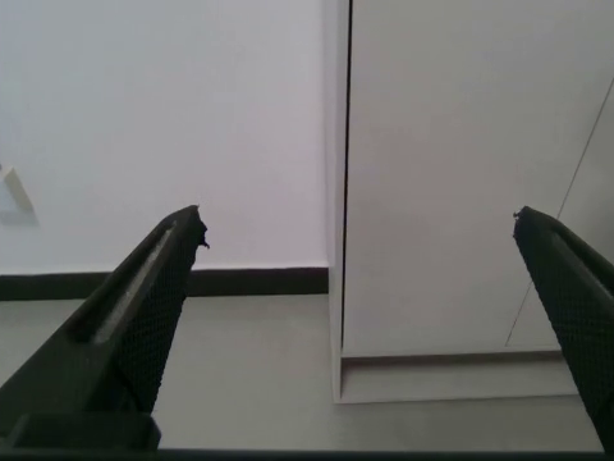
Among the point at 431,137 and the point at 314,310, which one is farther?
the point at 314,310

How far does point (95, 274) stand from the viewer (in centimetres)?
67.6

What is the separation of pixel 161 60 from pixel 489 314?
1.595 ft

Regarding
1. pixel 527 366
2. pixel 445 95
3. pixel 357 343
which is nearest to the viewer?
pixel 445 95

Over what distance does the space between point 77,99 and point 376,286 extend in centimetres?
43.6

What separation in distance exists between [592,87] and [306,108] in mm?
322

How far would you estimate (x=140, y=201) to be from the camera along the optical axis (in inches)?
24.12

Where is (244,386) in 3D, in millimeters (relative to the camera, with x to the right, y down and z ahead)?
(-88, 220, 590)

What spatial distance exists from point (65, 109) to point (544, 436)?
75.6 cm

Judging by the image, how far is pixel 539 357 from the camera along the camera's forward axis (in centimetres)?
59.6

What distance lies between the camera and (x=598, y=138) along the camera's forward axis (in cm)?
33.4

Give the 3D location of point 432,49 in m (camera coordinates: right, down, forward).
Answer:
(0.089, -0.128, 0.292)

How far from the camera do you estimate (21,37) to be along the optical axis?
1.630 feet

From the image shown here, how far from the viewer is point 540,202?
370mm

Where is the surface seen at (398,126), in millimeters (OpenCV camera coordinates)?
(71, -82, 324)

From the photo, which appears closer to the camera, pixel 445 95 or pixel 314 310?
pixel 445 95

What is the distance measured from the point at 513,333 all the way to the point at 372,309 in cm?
18.3

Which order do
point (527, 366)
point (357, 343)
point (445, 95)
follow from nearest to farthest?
point (445, 95), point (357, 343), point (527, 366)

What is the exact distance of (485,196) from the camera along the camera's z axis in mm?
364

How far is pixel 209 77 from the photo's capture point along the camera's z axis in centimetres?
52.0

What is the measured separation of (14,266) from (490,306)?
701 millimetres

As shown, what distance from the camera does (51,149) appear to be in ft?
1.866

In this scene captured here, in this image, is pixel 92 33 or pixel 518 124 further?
pixel 92 33
